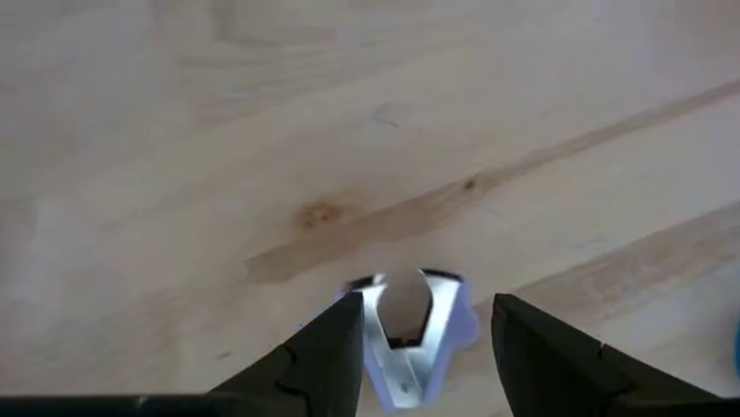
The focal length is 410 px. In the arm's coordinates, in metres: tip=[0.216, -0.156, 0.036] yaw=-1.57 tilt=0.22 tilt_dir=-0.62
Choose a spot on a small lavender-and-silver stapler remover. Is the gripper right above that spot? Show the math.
Small lavender-and-silver stapler remover: at (408, 334)
Going straight down, the gripper lands at: (399, 265)
Offset right in the picture ≈ 0.003 m
Offset up in the picture ≈ -0.027 m
Picture right, in the arm's axes = (cos(yaw), sin(yaw)) = (cos(-1.57), sin(-1.57)) = (0.001, -1.000)
Picture up, in the arm's axes = (-sin(yaw), cos(yaw)) = (1.000, 0.001)
Move = offset right * picture right + offset up * picture up = 0.003 * (0.001, -1.000) + (-0.027) * (1.000, 0.001) = (-0.027, -0.003) m
Goal = tip + move = (0.216, -0.156) + (-0.027, -0.003) = (0.189, -0.159) m
Distance to move = sqrt((-0.027)^2 + (-0.003)^2) = 0.027 m
Lined up (within 0.02 m)? 0.027 >= 0.02, so no
